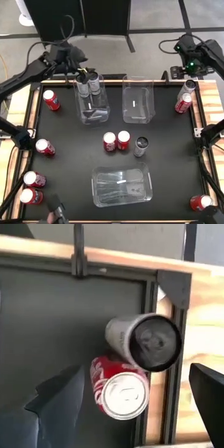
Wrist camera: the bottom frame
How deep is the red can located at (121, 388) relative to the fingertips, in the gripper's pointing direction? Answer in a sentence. Only counting the approach direction, the red can located at (121, 388) is forward of the fingertip plane by 0.092 metres.
